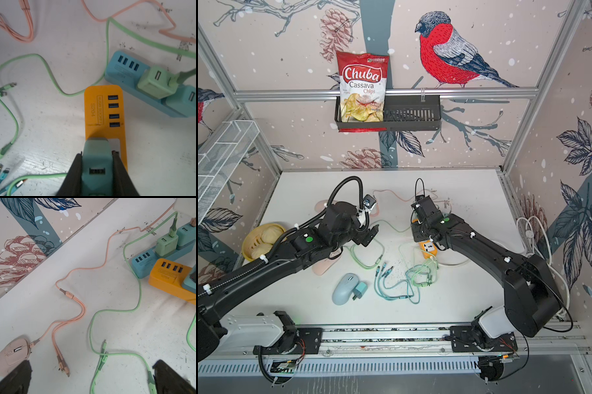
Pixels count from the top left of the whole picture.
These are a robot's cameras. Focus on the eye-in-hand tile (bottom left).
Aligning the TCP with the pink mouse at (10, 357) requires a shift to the left.
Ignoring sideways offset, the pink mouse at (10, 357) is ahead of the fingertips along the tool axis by 161mm.
